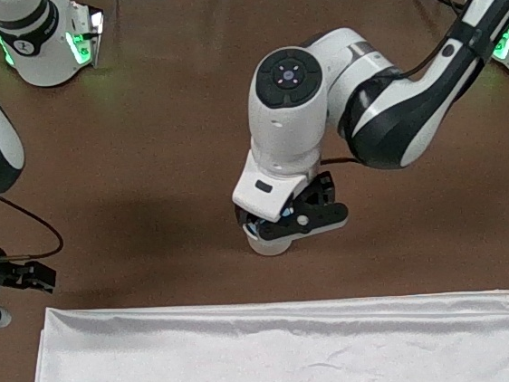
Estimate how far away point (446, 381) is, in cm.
103.8
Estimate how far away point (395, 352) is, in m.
1.06
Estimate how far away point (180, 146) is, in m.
1.22
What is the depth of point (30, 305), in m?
1.12
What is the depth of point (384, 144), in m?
0.64
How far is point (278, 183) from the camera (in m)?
0.72
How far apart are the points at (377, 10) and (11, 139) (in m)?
0.92
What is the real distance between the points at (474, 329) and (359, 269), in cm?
23.3
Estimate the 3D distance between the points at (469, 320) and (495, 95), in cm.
50.2
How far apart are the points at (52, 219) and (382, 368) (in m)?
0.70
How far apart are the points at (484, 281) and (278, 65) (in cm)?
66.7
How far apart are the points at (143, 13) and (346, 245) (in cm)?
71.6
